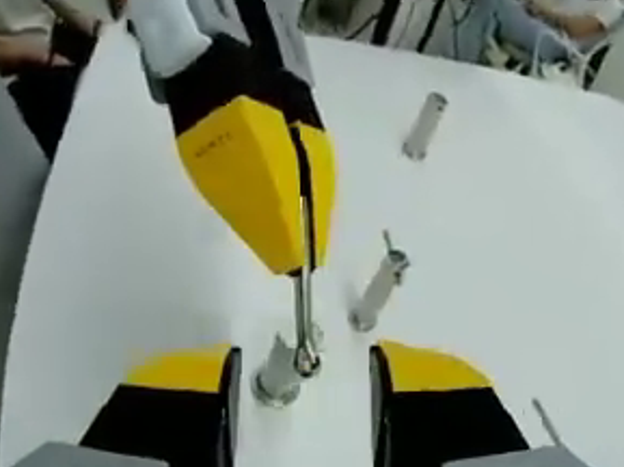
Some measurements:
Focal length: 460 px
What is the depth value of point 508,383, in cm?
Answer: 27.2 cm.
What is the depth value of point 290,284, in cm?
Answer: 28.9 cm.
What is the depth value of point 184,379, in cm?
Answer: 9.1 cm.
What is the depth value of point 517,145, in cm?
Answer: 49.3 cm.
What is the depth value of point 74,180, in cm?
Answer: 29.4 cm.
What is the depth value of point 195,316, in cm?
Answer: 25.6 cm.
